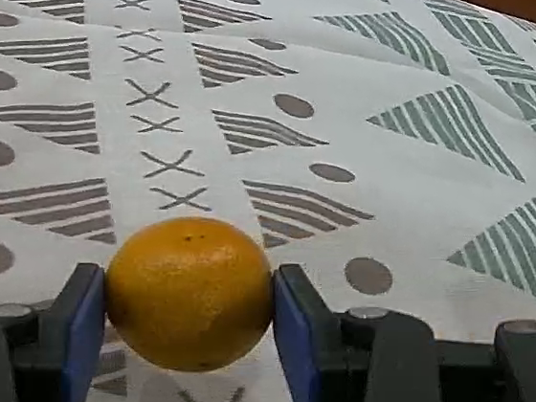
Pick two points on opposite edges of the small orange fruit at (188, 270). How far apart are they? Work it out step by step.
Real span ~ 3.2 cm
Endpoints: (188, 217), (188, 370)
Span in pixels = 370 - 217 = 153 px
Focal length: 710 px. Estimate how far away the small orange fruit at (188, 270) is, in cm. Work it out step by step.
Distance from the camera = focal length * real span / span in pixels = 710 * 3.2 / 153 = 14.8 cm
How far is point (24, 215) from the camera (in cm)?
20.7
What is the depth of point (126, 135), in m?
0.256
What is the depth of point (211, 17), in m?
0.344
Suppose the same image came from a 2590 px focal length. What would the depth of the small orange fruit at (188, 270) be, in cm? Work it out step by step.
Distance from the camera = focal length * real span / span in pixels = 2590 * 3.2 / 153 = 54.2 cm
